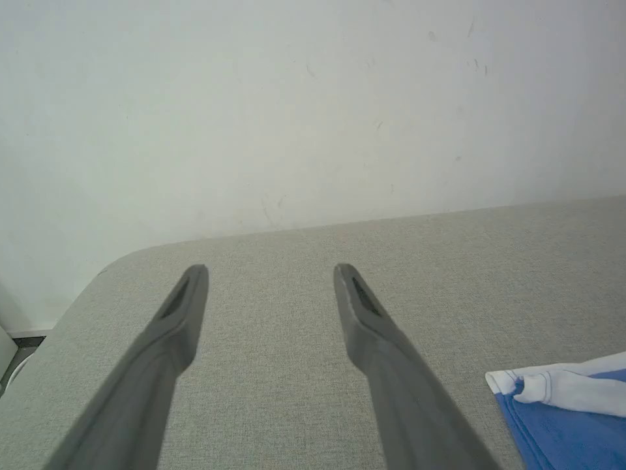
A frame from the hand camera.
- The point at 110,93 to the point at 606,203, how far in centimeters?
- Estimated: 83.0 centimeters.
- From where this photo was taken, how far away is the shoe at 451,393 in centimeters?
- There isn't a shoe in this view.
